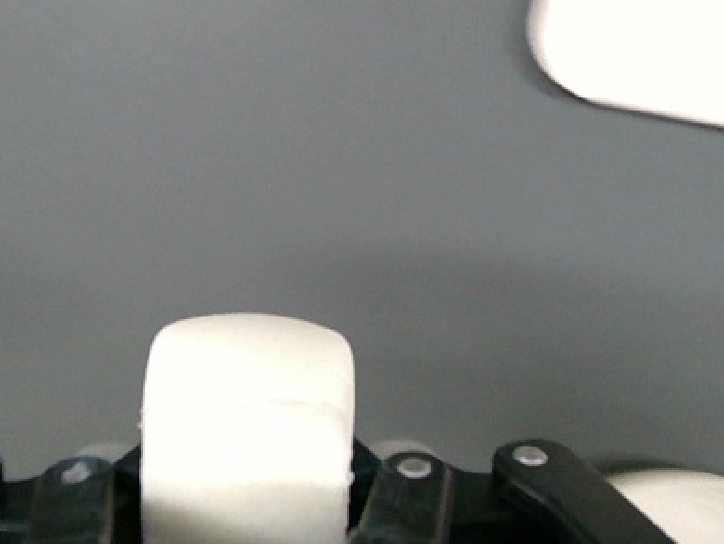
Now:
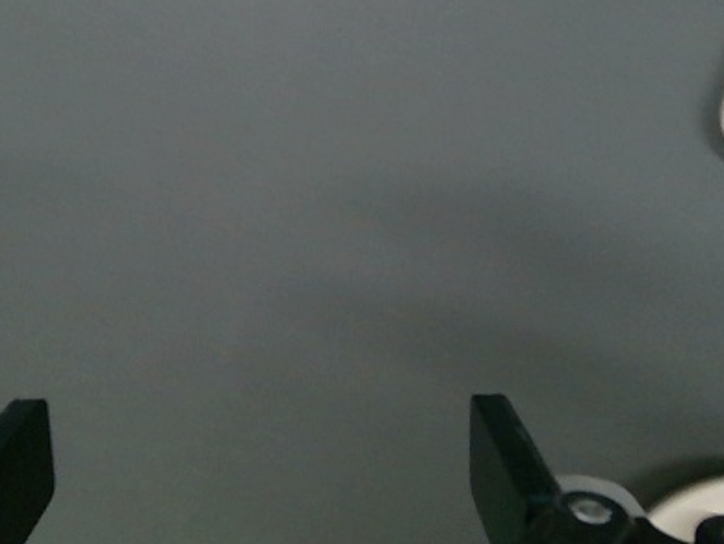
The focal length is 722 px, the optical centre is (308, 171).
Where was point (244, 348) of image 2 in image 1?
[6, 403]
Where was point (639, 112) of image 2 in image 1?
[440, 48]
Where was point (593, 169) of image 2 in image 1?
[397, 124]
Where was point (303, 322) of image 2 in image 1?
[75, 359]
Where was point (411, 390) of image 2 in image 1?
hidden
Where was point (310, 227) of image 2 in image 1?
[67, 236]
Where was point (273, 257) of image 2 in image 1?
[27, 280]
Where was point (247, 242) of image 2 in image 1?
out of view
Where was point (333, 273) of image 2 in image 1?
[103, 292]
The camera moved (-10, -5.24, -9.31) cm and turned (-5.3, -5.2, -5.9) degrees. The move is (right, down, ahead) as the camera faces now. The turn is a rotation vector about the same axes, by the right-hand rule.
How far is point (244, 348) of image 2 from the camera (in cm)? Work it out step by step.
In image 1: (6, 403)
Lens distortion: small
With the camera's turn undone = (6, 403) rotated by (5.3, 5.2, 5.9) degrees = (69, 298)
Parallax in x = 69 − 244 = -175 px
Pixels from centre = 69 − 308 = -239 px
Depth = (focal length × move right − pixels from centre × move ahead) ÷ parallax = (722 × (-10) − (-239) × (-9.31)) ÷ (-175) = (-7220 − 2225.09) ÷ (-175) = -9445.09 ÷ (-175) = 54.0 cm
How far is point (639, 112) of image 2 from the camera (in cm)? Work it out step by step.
In image 1: (440, 48)
Lens distortion: small
With the camera's turn undone = (440, 48) rotated by (5.3, 5.2, 5.9) degrees = (528, -7)
Parallax in y = -7 − 112 = -119 px
Pixels from centre = -7 − 171 = -178 px
Depth = (focal length × move down − pixels from centre × move ahead) ÷ parallax = (722 × (-5.24) − (-178) × (-9.31)) ÷ (-119) = (-3783.28 − 1657.18) ÷ (-119) = -5440.46 ÷ (-119) = 45.7 cm
